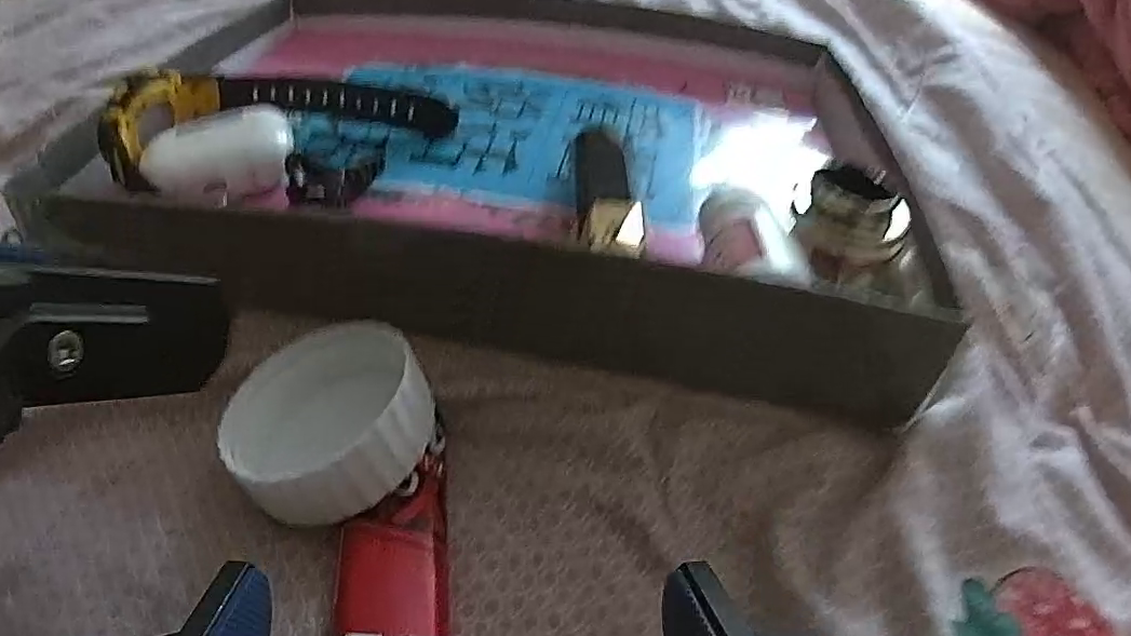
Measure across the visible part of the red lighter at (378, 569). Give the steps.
Actual span ≈ 2.3 cm
Edges: (336, 569), (448, 571)
Span in the image = sqrt((448 - 336)^2 + (571 - 569)^2) = 112 px
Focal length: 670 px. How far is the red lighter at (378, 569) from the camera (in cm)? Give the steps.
Depth = focal length * actual span / span in the image = 670 * 2.3 / 112 = 13.8 cm
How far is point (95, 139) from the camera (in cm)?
22.9
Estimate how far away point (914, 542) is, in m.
0.129
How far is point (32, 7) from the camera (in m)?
0.445
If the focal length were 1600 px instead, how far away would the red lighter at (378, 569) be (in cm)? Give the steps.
Depth = focal length * actual span / span in the image = 1600 * 2.3 / 112 = 32.9 cm
